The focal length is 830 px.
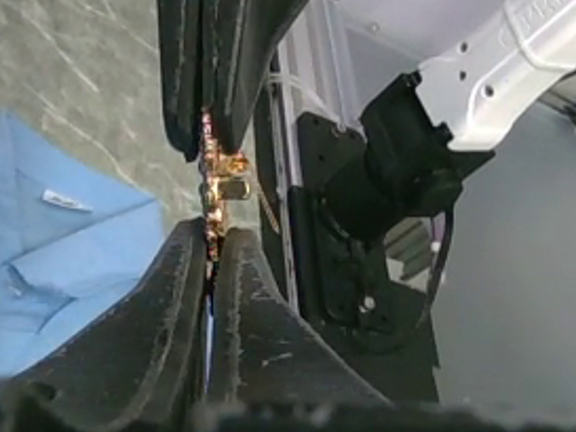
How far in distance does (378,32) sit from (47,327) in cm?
54.8

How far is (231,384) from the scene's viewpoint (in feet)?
0.261

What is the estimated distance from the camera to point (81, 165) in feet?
1.796

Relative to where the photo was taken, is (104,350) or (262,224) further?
(262,224)

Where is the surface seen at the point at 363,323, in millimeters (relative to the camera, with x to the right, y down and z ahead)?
(56, 79, 623)

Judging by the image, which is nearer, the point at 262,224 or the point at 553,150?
the point at 262,224

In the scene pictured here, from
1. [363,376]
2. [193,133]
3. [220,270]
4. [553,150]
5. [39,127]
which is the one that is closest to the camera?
[220,270]

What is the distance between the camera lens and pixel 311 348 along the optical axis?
0.303 feet

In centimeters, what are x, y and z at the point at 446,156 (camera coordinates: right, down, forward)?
(10.7, -4.1, 56.5)

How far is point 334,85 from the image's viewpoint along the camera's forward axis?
0.778m

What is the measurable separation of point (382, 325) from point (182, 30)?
1.702ft

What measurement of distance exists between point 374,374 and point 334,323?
46 mm

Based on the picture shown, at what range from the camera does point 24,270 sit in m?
0.466

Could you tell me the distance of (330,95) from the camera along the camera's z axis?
2.509 ft

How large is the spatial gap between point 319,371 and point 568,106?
1043 millimetres

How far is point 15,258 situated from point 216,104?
0.368 m

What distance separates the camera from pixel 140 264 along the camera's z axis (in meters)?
0.521

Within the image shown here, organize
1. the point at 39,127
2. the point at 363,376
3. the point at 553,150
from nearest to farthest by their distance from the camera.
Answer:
the point at 39,127
the point at 363,376
the point at 553,150

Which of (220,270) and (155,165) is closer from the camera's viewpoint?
(220,270)

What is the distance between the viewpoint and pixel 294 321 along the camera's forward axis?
3.95 inches

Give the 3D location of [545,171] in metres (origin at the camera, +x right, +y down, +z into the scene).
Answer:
(0.288, -0.051, 0.938)

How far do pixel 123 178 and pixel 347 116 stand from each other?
10.43 inches

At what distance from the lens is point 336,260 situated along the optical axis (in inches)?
25.20
